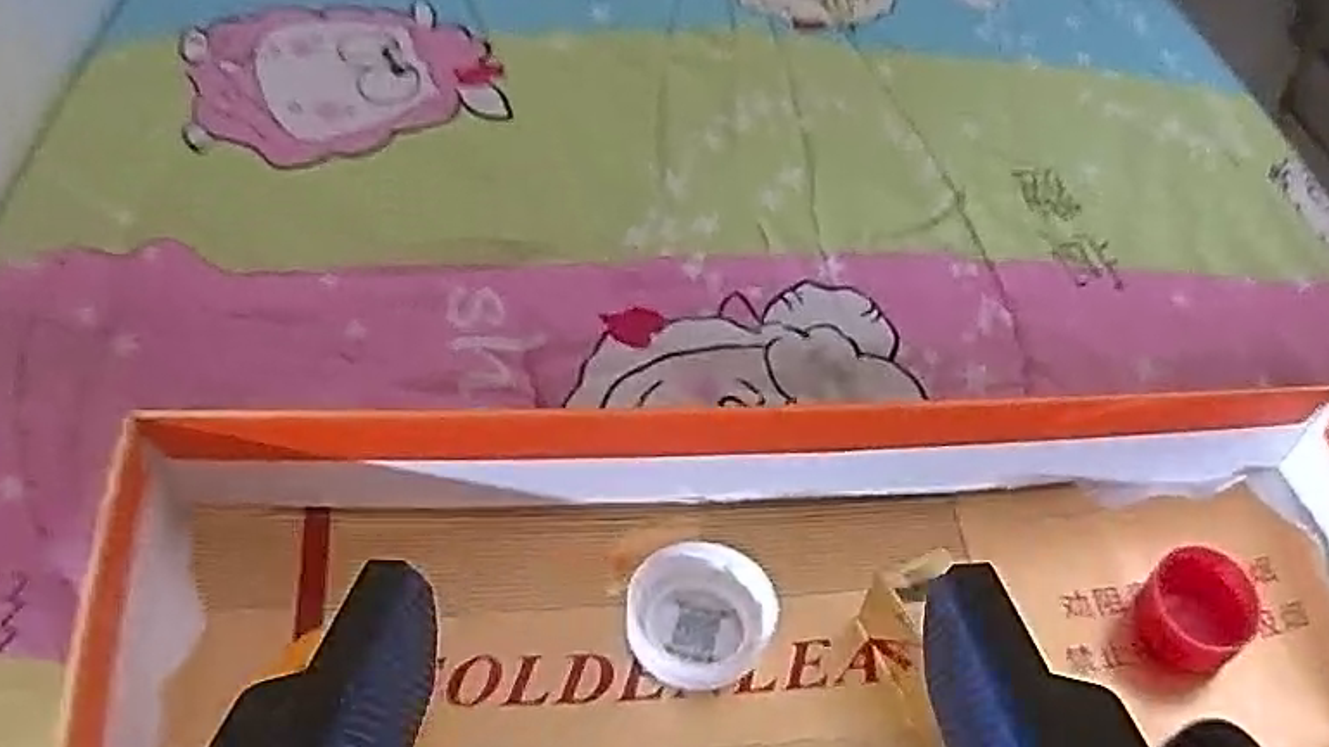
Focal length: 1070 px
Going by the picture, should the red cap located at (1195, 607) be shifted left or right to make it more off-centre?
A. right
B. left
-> A
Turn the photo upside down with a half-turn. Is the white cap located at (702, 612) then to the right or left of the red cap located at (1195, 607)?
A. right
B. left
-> A
